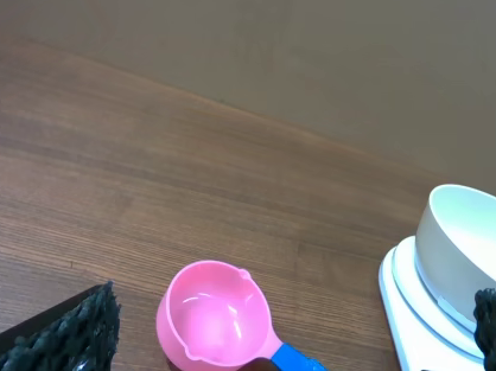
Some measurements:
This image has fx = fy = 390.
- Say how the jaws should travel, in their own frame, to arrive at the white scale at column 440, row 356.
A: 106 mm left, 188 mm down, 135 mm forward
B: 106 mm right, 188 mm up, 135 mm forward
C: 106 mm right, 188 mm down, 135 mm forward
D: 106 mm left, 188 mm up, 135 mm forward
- C
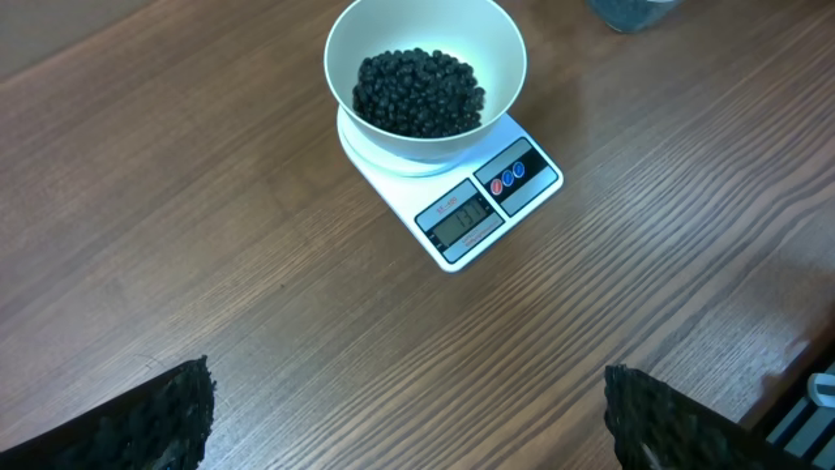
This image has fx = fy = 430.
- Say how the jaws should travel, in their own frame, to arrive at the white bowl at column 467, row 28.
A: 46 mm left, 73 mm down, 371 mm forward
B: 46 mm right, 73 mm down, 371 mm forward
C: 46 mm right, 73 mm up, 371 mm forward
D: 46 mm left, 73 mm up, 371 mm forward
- C
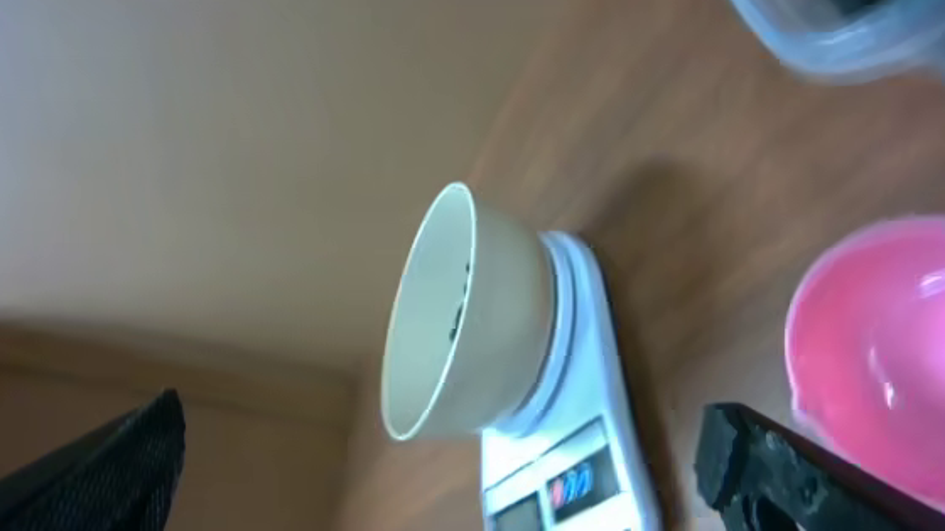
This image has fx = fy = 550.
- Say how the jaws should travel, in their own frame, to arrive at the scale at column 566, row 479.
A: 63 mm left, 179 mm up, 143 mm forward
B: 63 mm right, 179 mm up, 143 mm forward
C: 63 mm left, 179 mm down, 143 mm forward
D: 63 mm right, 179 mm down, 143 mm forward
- D
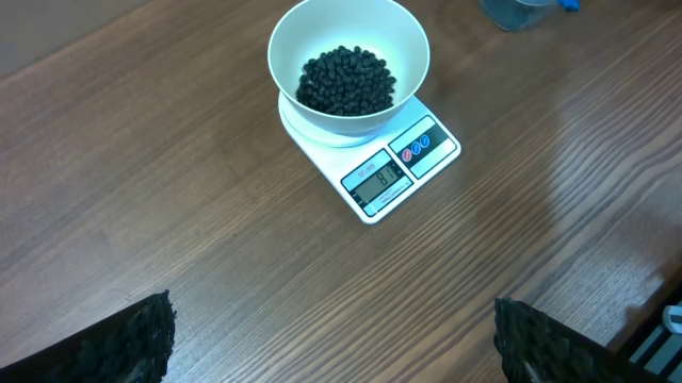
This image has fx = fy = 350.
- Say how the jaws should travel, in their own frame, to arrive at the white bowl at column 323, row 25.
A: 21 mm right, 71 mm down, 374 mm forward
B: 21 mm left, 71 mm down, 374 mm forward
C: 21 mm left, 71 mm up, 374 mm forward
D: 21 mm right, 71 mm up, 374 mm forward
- C
